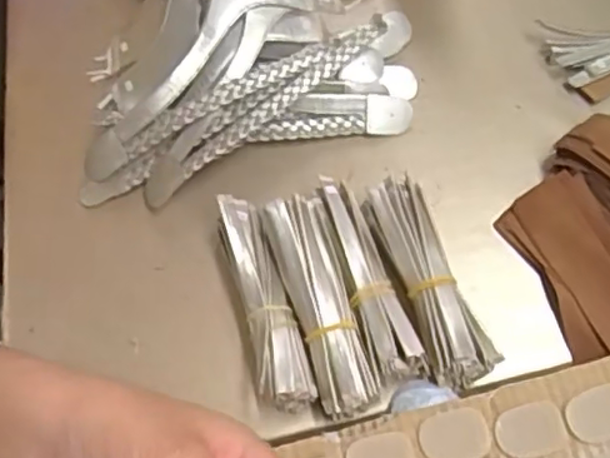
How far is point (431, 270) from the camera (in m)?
0.410
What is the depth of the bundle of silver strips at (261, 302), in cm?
41.9
